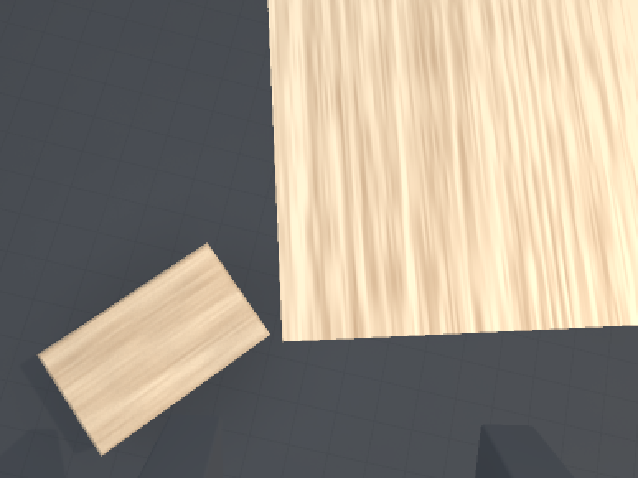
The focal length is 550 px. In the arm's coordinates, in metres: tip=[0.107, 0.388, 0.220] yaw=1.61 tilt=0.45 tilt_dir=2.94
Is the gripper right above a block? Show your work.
Block: pixel (152, 348)
Spot straight below the gripper: (278, 395)
Error right in the image ≈ -0.049 m
Error up in the image ≈ 0.019 m
Image right, in the arm's axes = (cos(yaw), sin(yaw)) = (cos(1.61), sin(1.61)) = (-0.039, 0.999)
Image up, in the arm's axes = (-sin(yaw), cos(yaw)) = (-0.999, -0.039)
Move = error right × image right + error up × image up = -0.049 × (-0.039, 0.999) + 0.019 × (-0.999, -0.039) = (-0.017, -0.050) m
Target = tip + move = (0.107, 0.388) + (-0.017, -0.050) = (0.090, 0.338) m
Length of the move = √((-0.017)² + (-0.050)²) = 0.053 m
Lined up (within 0.02 m)? 0.053 ≥ 0.02, so no
